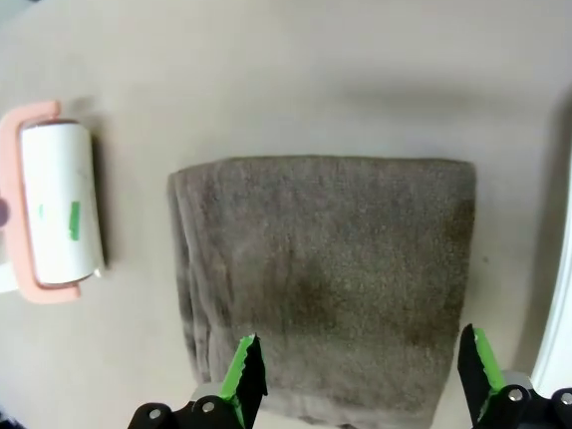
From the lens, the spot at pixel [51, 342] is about 0.31 meters away.
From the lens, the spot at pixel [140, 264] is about 0.24 meters away.
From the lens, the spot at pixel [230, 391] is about 0.10 meters away.
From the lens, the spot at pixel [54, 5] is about 0.23 meters away.
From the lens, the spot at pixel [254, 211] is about 0.19 meters away.
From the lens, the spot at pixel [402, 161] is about 0.16 meters away.
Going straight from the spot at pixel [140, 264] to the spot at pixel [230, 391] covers 0.16 meters.
